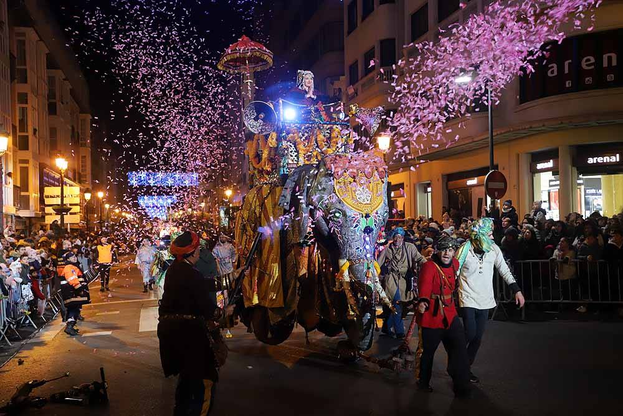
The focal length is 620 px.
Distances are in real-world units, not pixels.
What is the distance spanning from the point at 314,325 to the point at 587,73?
1382 centimetres

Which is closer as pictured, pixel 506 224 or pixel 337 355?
pixel 337 355

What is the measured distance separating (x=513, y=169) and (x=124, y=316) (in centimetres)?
1346

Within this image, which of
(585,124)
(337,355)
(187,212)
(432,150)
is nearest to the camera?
(337,355)

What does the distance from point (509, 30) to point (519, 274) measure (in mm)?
7668

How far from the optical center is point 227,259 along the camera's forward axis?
54.3 feet

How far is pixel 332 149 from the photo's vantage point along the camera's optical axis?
8859 mm

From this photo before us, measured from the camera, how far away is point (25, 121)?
39625mm

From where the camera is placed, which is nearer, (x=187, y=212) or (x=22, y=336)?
(x=22, y=336)

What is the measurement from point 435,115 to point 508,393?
17591 millimetres

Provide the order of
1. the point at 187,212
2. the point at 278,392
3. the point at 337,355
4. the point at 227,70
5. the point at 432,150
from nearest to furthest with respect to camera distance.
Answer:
1. the point at 278,392
2. the point at 337,355
3. the point at 227,70
4. the point at 432,150
5. the point at 187,212

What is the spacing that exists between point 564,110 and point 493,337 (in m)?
10.9

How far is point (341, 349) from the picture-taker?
332 inches

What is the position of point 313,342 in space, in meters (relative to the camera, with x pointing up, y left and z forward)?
(-2.22, -0.04, 10.27)

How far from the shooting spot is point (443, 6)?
2419 cm

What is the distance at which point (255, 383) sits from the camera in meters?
7.64

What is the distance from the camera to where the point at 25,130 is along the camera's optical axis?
39562mm

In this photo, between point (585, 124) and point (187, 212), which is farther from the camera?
point (187, 212)

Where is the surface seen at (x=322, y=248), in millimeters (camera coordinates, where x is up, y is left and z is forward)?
(-535, -144, 8188)

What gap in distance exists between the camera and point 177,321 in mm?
5371

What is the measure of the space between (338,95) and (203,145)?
91.3 feet

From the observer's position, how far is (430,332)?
23.1 feet

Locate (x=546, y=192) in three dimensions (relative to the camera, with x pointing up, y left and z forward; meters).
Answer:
(0.50, -7.55, 19.94)
